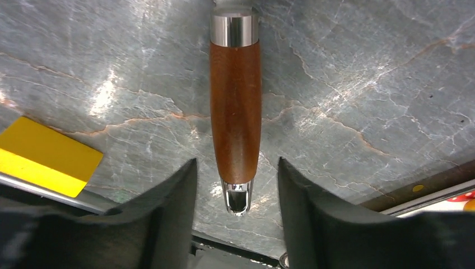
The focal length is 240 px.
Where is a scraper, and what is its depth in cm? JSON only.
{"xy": [234, 53], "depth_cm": 9.5}
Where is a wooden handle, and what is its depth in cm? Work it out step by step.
Pixel: (236, 93)
Endpoints: (210, 112), (261, 112)
Apparent span = 261 - 210 = 51 px
Real span ≈ 2.4 cm
Distance = focal length × real span / apparent span = 240 × 2.4 / 51 = 11.3 cm
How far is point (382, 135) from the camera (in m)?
0.15
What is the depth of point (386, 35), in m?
0.11
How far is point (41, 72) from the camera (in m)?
0.12
